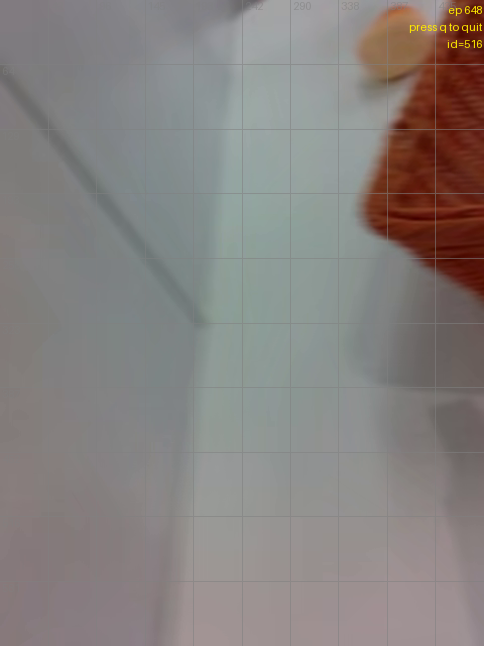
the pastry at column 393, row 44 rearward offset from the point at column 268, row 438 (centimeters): 14.6
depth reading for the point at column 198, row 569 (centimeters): 35.6
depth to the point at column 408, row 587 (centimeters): 29.6
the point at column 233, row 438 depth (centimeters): 40.0
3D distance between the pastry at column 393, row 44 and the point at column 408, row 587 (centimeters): 44.0
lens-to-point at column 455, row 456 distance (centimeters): 32.1
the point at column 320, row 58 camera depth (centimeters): 65.5
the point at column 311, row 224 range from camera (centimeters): 49.0
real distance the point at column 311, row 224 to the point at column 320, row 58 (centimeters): 26.3
